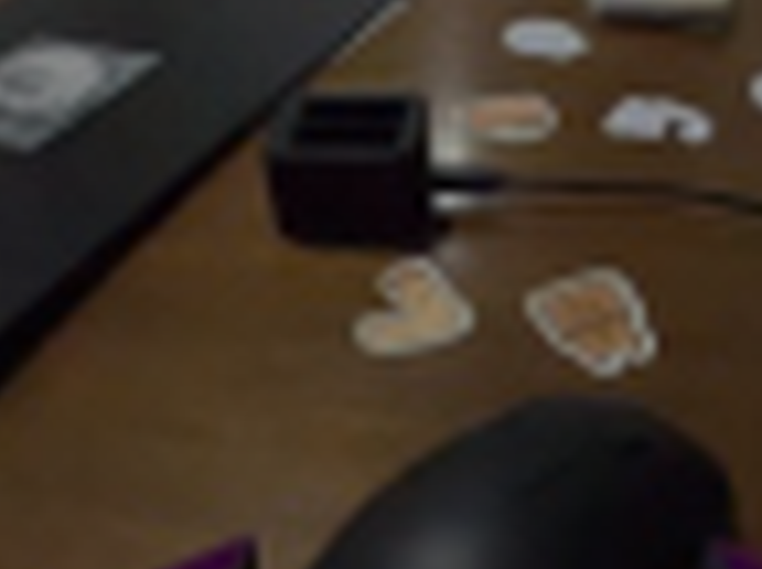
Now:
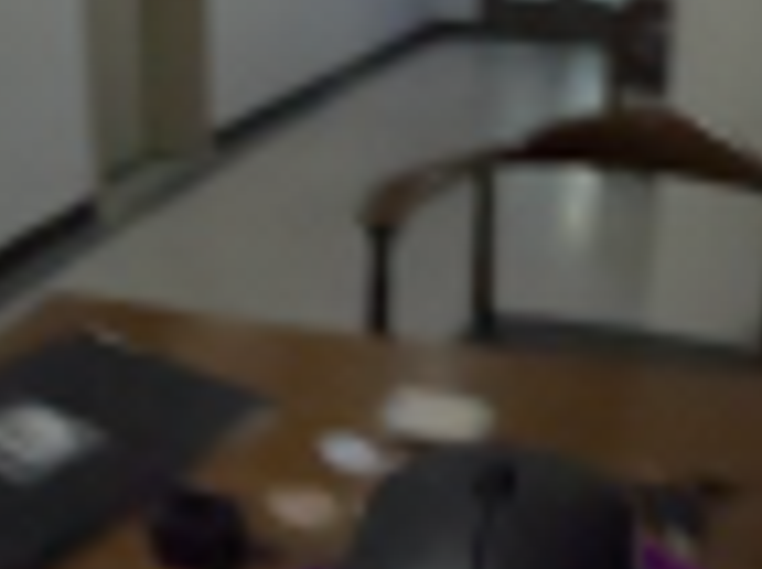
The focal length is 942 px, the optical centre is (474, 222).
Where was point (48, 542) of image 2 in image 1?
[87, 228]
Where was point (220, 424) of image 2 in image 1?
[344, 18]
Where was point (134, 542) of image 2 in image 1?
[241, 205]
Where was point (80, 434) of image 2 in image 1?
[113, 63]
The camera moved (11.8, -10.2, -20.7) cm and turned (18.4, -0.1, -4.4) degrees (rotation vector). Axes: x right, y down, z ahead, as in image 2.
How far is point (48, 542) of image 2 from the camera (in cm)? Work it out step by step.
In image 1: (87, 228)
Lens distortion: too large to triangulate
Estimated depth ≈ 48.8 cm
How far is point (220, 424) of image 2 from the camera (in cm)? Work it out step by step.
In image 1: (344, 18)
Lens distortion: too large to triangulate
Estimated depth ≈ 64.6 cm
